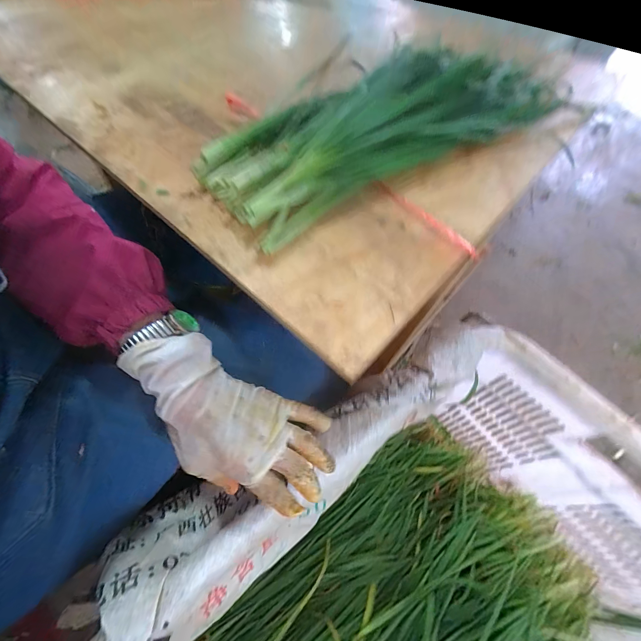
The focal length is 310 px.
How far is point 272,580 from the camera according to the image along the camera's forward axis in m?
0.463

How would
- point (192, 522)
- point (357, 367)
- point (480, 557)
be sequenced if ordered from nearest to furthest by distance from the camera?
point (357, 367), point (192, 522), point (480, 557)

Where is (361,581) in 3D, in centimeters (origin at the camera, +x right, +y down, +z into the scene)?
(6.1, 39.0, 45.6)

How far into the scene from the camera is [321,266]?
0.803 feet

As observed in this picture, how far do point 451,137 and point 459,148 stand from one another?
13mm

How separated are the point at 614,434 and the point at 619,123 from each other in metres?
1.353

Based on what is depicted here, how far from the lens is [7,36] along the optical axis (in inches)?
16.60

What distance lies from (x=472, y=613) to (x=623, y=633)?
0.708 ft

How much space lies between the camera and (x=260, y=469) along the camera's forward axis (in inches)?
8.98

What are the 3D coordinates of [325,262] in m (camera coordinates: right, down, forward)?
(0.004, -0.047, 0.247)

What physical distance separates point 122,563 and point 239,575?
10.6 cm

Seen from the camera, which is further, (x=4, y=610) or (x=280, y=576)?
(x=280, y=576)

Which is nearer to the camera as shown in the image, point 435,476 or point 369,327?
point 369,327

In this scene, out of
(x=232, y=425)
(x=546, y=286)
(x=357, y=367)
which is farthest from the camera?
(x=546, y=286)

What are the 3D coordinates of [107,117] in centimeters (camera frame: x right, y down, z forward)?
(-23.9, -22.8, 34.3)

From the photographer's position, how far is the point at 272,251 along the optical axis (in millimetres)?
253

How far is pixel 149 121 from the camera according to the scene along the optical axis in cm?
34.3

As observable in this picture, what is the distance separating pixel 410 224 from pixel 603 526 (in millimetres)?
502

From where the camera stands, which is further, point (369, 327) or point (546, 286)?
point (546, 286)

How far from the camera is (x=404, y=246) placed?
0.256 metres

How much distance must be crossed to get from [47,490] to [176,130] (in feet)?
1.179

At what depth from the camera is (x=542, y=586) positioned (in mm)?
436

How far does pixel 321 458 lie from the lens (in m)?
0.265
